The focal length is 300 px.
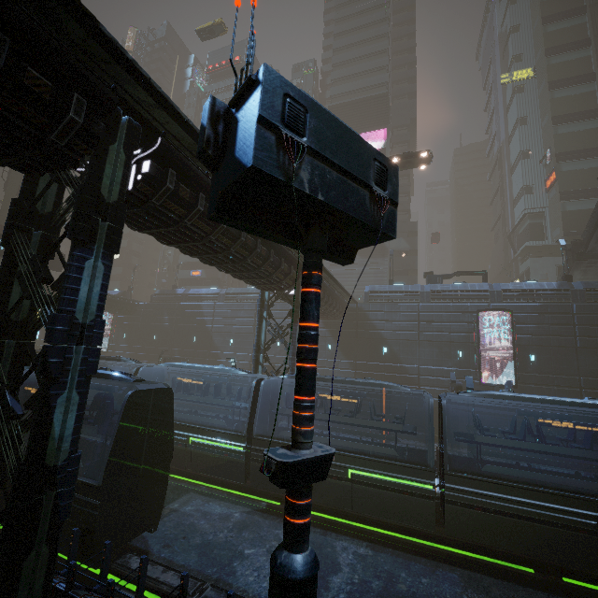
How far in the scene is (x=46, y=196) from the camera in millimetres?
8438

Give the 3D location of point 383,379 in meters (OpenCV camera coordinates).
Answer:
(8.24, 7.87, 29.12)

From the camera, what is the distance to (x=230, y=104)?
3668mm

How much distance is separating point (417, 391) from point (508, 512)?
58.5 ft

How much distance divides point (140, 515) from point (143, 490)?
2.52ft

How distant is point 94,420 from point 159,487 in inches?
128

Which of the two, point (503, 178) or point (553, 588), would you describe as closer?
point (553, 588)

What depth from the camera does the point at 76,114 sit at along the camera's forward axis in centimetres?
618

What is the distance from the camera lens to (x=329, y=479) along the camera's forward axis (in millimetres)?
12797

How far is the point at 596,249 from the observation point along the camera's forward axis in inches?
1091

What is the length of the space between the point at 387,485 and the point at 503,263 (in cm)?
5779

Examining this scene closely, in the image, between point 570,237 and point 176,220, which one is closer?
point 176,220

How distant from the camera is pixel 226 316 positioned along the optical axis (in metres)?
36.9

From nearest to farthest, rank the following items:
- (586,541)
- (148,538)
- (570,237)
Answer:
(586,541) → (148,538) → (570,237)

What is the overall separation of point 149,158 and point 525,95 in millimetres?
64050

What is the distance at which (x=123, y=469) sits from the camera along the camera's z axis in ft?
30.4

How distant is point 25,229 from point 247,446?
12094mm

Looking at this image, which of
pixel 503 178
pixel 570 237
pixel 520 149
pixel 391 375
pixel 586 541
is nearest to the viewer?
pixel 586 541

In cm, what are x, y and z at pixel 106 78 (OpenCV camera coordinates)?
(-444, -506, 688)

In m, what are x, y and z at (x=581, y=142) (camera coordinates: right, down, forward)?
(39.70, -21.98, 42.00)

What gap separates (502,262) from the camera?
5656cm

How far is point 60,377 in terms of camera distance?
6332 millimetres

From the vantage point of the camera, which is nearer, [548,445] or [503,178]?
[548,445]
